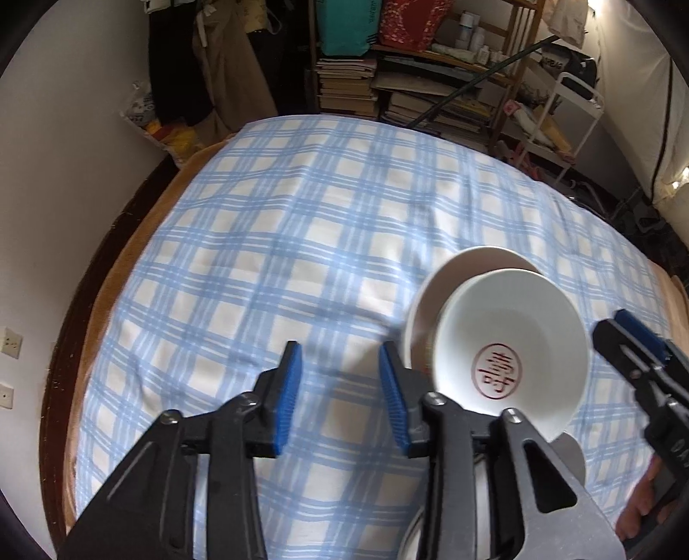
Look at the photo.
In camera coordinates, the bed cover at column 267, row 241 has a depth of 9 inches.
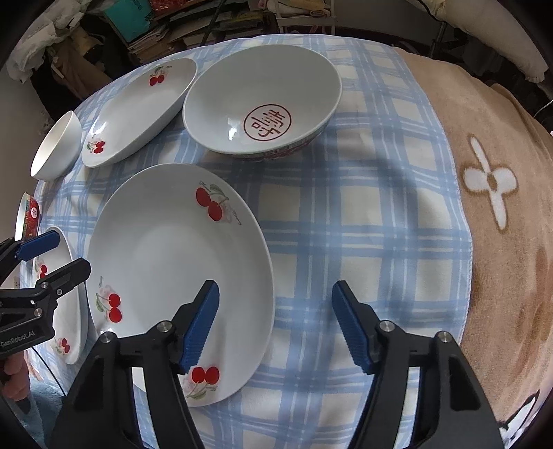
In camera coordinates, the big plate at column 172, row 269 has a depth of 6 inches.
